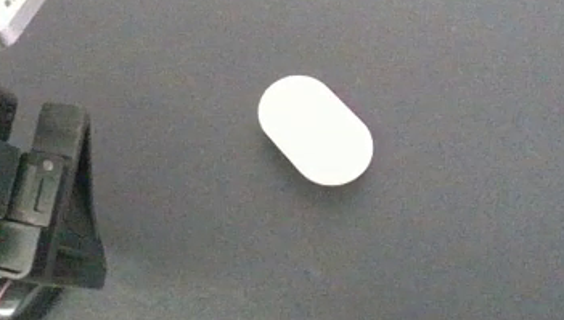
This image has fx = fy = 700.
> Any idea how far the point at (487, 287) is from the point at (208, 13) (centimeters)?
22.2
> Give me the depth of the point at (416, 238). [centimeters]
34.9
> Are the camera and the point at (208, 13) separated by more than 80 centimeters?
no
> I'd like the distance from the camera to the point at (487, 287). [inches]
13.2
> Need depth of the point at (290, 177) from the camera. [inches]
14.5
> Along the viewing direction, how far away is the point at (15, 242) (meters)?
0.232
